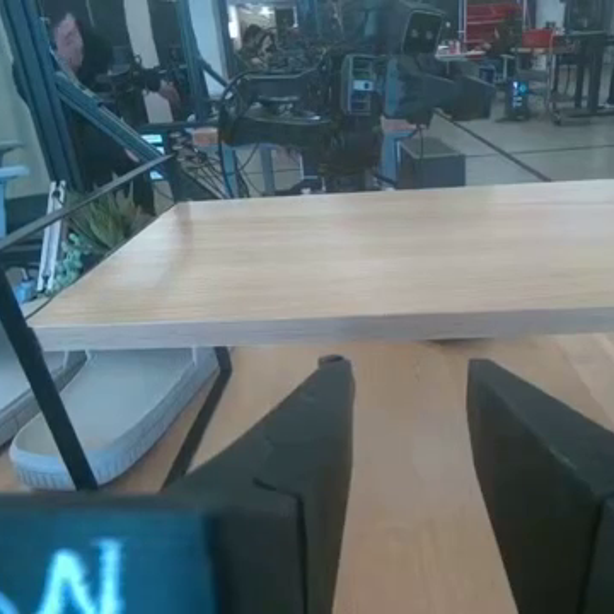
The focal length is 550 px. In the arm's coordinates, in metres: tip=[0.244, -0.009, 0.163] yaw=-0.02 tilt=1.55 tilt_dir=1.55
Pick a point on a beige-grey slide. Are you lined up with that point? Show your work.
Beige-grey slide: pixel (132, 389)
Spot straight below the gripper: (420, 569)
Error right in the picture ≈ -0.195 m
Error up in the picture ≈ 0.276 m
Picture right, in the arm's axes = (cos(yaw), sin(yaw)) = (cos(-0.02), sin(-0.02)) = (1.000, -0.020)
Picture up, in the arm's axes = (-sin(yaw), cos(yaw)) = (0.020, 1.000)
Move = error right × picture right + error up × picture up = -0.195 × (1.000, -0.020) + 0.276 × (0.020, 1.000) = (-0.189, 0.280) m
Target = tip + move = (0.244, -0.009) + (-0.189, 0.280) = (0.055, 0.271) m
Distance to move = √((-0.189)² + 0.280²) = 0.338 m
Lined up (within 0.02 m)? 0.338 ≥ 0.02, so no
